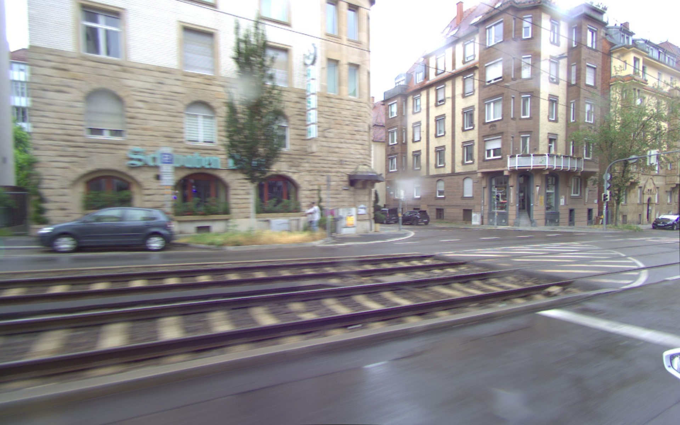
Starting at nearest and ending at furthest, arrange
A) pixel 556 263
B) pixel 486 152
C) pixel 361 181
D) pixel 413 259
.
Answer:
1. pixel 556 263
2. pixel 413 259
3. pixel 361 181
4. pixel 486 152

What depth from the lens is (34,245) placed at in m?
11.6

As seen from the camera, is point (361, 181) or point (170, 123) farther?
point (361, 181)

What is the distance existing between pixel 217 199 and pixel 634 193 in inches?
1816

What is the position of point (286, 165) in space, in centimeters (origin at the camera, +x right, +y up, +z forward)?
(-305, 257, 1896)

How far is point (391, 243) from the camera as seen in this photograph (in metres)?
15.2

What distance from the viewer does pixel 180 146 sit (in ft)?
46.6

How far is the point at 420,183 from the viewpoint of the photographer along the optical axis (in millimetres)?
40557

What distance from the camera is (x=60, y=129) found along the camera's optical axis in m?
14.1

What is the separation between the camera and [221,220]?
17531 millimetres

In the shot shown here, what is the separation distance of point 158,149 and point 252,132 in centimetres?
386

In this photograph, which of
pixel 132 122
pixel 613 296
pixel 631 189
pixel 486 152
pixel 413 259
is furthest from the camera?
pixel 631 189

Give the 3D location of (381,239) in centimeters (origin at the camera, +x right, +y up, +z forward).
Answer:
(191, -114, 1725)

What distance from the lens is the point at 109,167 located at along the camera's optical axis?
15.2 m

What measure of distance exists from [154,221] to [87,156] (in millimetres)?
5620

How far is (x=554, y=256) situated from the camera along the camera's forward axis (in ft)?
36.0

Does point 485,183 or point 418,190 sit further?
point 418,190

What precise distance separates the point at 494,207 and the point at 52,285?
32.3m

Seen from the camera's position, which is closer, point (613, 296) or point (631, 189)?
point (613, 296)

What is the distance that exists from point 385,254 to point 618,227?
27.2 m

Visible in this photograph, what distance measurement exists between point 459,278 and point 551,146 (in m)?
29.3

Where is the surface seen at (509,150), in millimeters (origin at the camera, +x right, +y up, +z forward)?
(14603, 5448, 30535)

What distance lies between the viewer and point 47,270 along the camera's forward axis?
741cm
